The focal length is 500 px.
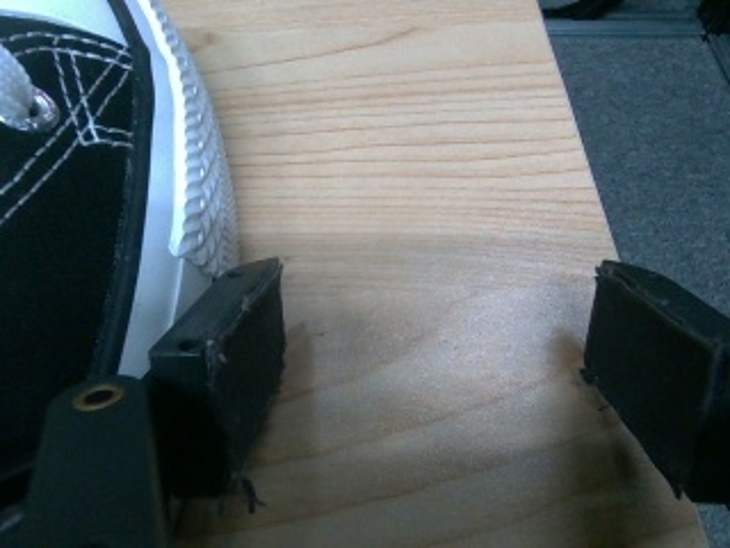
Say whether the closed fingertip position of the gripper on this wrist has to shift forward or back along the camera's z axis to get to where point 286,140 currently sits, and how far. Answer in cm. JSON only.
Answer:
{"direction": "forward", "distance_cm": 2.6}

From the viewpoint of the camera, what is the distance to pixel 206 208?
9.8cm

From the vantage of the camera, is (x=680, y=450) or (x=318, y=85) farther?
(x=318, y=85)

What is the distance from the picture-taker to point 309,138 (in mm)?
138

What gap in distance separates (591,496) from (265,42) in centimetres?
15.3

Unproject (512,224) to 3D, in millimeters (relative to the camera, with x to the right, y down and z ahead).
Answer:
(37, -12, 121)

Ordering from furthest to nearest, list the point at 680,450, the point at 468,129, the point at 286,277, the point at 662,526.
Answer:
the point at 468,129 → the point at 286,277 → the point at 662,526 → the point at 680,450

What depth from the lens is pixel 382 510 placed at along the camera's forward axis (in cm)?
9.2

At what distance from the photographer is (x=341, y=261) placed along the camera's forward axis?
0.389 feet

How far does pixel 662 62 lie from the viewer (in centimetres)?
99.7

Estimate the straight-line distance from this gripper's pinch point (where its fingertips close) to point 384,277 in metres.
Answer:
0.01

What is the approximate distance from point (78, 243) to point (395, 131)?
8.6cm

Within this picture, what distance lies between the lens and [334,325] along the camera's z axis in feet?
0.36

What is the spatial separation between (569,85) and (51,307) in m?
1.08

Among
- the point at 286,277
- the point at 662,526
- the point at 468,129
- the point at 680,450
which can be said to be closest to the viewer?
the point at 680,450

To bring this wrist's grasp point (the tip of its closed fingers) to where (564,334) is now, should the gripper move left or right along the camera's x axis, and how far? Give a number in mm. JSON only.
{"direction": "right", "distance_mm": 30}

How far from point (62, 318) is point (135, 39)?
0.06m

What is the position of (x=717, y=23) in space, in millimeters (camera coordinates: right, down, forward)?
(747, -530, 1009)

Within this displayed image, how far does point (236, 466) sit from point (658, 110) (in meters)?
1.10

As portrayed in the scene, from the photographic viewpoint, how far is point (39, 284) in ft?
0.25

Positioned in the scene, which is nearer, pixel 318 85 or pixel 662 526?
pixel 662 526

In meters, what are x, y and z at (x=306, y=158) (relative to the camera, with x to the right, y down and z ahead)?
(-0.016, -0.031, 0.134)

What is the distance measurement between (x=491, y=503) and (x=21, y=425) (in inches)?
3.06

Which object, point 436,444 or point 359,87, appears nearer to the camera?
point 436,444

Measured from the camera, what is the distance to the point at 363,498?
9.3 centimetres

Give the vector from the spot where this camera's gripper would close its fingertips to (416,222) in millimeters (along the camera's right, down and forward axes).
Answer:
(-1, -19, 11)

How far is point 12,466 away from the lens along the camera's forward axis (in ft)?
0.22
